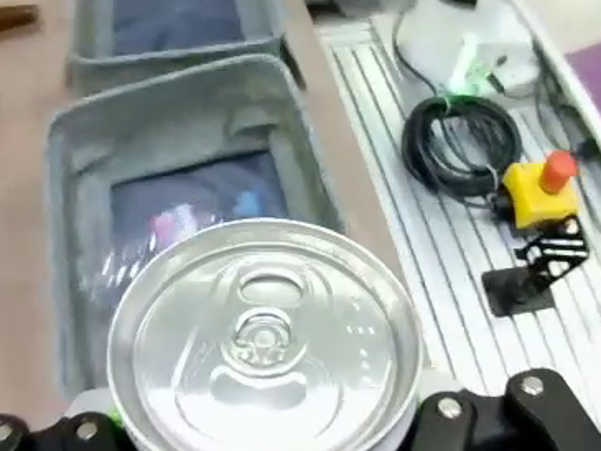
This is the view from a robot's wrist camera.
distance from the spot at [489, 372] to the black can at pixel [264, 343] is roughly 567 millimetres
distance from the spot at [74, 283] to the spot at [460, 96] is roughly 570 millimetres
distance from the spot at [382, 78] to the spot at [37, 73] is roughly 478 millimetres
